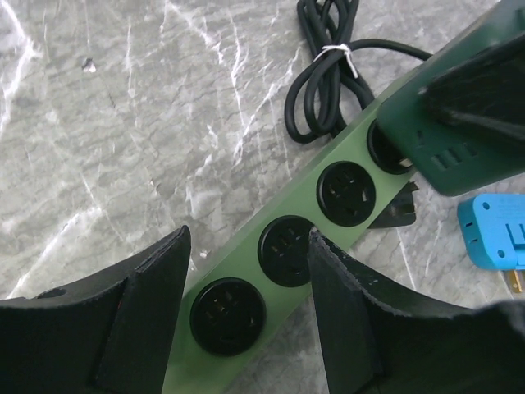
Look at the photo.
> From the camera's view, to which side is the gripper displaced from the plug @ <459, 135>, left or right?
Left.
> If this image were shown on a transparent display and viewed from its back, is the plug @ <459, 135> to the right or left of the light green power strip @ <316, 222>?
Left.
